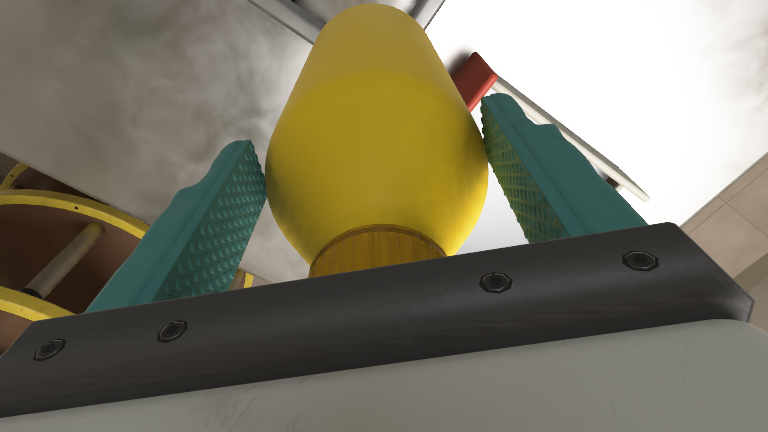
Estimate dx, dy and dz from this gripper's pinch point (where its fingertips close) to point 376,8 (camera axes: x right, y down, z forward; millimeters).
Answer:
(1, -102, 108)

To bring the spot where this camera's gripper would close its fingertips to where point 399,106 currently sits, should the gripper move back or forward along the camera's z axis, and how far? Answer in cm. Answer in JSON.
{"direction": "back", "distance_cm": 2.9}

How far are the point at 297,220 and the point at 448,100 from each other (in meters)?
0.068

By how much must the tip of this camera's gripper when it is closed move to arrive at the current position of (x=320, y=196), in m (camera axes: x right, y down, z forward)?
(-0.014, 0.021, -0.040)

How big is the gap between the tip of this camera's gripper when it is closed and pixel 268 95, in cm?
34.9

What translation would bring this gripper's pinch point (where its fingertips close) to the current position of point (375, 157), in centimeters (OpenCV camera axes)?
(0.3, 0.9, -4.0)

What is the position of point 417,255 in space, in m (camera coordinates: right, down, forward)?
(0.008, 0.010, 0.116)

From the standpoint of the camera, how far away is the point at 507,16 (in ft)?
1.508

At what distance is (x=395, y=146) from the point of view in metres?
0.146

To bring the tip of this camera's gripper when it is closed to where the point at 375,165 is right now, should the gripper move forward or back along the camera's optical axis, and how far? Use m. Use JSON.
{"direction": "back", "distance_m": 0.042}

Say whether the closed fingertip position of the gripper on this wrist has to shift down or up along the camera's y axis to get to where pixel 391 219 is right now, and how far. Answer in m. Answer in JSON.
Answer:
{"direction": "down", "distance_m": 0.028}

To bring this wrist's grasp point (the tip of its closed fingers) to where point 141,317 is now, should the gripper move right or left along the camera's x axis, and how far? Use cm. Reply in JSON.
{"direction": "left", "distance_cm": 3.5}

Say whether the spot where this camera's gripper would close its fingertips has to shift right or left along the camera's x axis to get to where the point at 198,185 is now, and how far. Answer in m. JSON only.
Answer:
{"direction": "left", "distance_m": 0.053}

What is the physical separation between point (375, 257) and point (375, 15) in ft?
0.655

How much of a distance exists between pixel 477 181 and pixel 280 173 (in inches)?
2.76

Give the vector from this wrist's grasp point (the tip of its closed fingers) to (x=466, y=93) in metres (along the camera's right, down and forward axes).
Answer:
(0.081, -0.085, 0.246)

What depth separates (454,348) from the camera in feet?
0.201

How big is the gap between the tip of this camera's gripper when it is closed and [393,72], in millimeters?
31

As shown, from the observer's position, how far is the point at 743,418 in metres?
0.045

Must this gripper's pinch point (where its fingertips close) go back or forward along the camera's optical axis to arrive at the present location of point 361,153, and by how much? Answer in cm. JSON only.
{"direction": "back", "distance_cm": 3.9}
